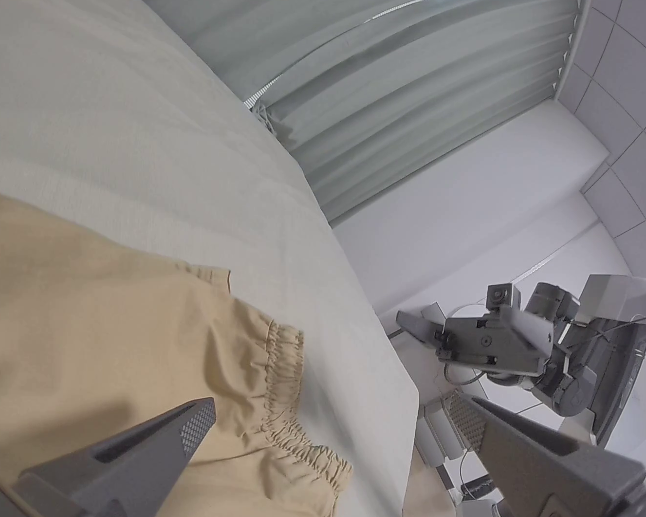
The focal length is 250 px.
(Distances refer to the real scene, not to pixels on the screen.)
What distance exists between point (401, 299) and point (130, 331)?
2.408m

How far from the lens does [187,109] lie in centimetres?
41.6

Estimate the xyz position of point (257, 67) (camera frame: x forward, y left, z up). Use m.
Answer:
(0.960, 0.293, 0.851)

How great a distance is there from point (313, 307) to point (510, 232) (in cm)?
245.6

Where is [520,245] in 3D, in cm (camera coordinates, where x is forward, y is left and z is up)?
(221.0, -204.3, 16.5)

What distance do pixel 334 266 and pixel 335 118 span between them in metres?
0.991

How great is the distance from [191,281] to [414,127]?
1.886m

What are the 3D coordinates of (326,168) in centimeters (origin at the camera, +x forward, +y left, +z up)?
(171.5, -2.2, 62.9)

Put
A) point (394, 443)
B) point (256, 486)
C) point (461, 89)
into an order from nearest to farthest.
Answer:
point (256, 486) → point (394, 443) → point (461, 89)

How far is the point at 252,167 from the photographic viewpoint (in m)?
0.599

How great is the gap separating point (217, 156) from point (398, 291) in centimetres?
193.1

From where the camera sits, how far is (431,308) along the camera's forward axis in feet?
7.298

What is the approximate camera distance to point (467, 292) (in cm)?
230.6

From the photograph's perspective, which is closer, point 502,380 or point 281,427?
point 281,427

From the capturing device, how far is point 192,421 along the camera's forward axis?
0.237ft

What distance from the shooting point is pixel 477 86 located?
4.643 feet

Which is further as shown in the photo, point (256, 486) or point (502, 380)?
point (502, 380)

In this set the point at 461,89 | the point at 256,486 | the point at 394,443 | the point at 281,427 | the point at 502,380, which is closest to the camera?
the point at 256,486

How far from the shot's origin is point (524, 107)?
1757mm

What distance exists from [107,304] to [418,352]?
2650 millimetres

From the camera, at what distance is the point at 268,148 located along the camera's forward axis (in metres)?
0.951

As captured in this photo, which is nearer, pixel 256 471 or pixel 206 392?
pixel 256 471

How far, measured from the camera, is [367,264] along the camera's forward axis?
2.130 m
